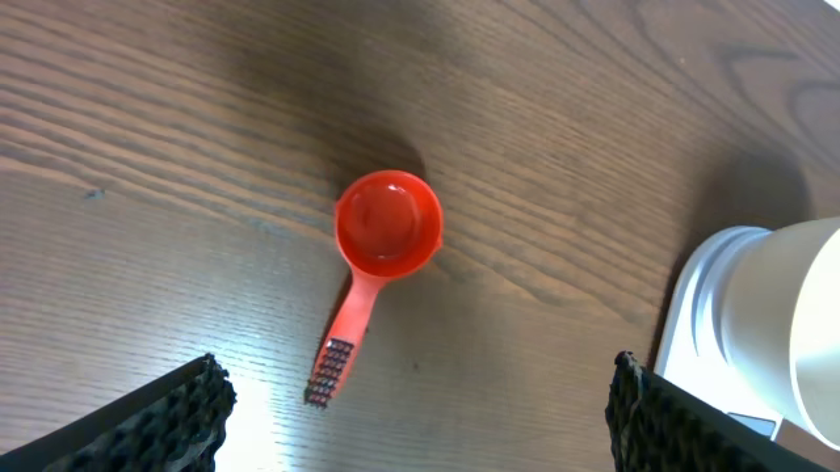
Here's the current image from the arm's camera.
1. In the picture, would the scale at pixel (x=692, y=366) be moved right or left to get to the round red plastic scoop at pixel (x=389, y=211)?
(1) left
(2) right
1
2. vertically in the picture, does the scale at pixel (x=692, y=366) go down or up to reach the round red plastic scoop at pixel (x=389, y=211)?
(1) up
(2) down
1
